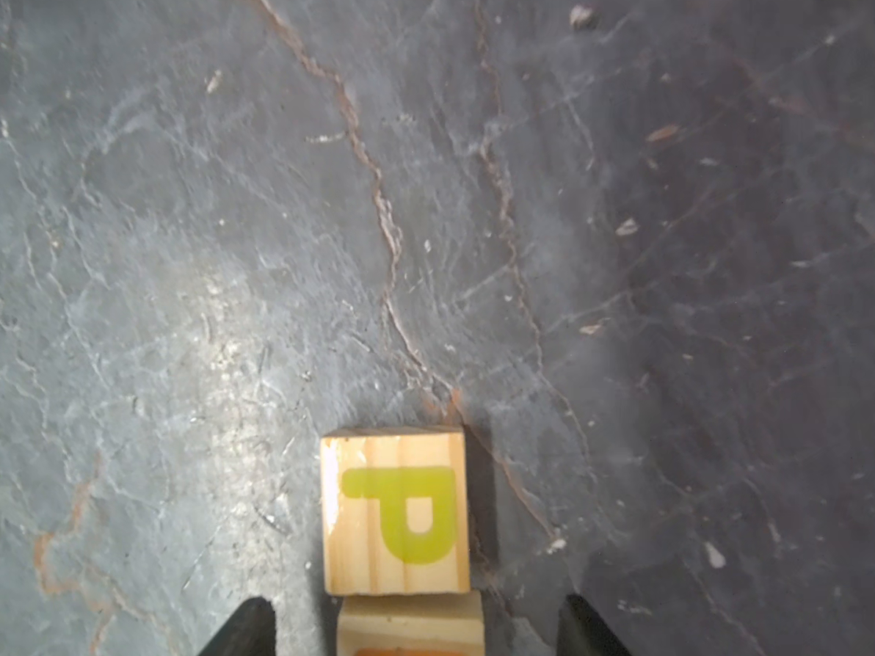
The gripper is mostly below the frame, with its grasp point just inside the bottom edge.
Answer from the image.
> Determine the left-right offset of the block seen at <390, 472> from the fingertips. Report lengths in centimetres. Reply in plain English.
That's 0.6 centimetres to the left.
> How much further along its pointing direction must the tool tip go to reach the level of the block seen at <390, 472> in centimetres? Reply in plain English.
1.7 centimetres from the fingertips.
